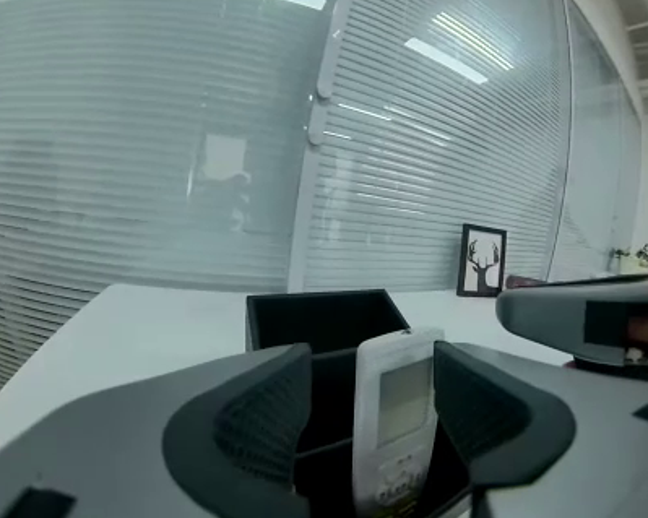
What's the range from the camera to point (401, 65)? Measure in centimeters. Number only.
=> 45.9
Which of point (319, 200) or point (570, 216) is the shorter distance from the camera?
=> point (319, 200)
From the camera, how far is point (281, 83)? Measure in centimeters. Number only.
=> 42.0
